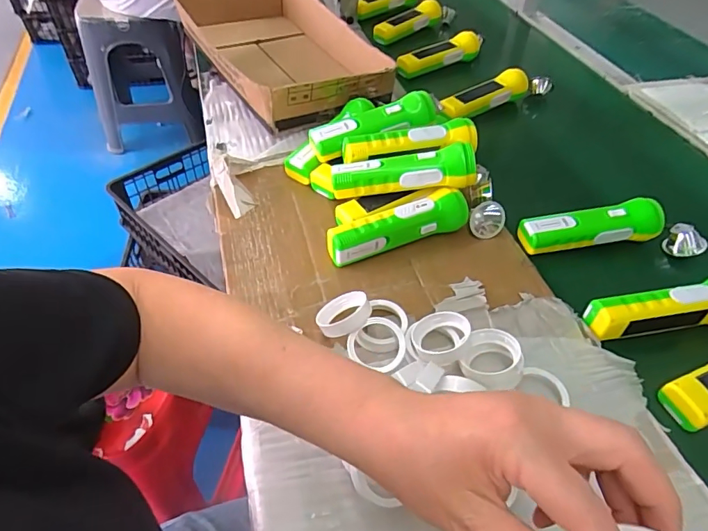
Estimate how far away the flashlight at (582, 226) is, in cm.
53.1
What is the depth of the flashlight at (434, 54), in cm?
80.6
